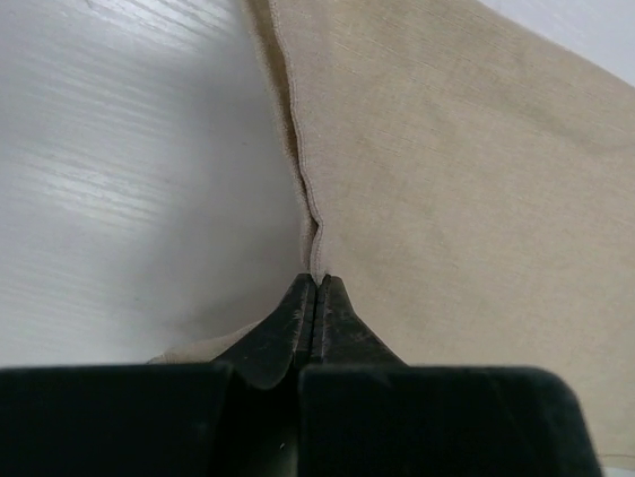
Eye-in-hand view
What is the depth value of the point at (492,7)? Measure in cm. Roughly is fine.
20 cm

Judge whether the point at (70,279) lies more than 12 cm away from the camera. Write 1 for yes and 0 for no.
1

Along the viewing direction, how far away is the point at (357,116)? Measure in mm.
205 mm

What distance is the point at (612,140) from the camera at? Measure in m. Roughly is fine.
0.24 m

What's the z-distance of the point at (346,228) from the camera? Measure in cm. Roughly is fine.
22 cm

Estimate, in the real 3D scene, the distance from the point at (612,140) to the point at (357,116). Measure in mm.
148 mm

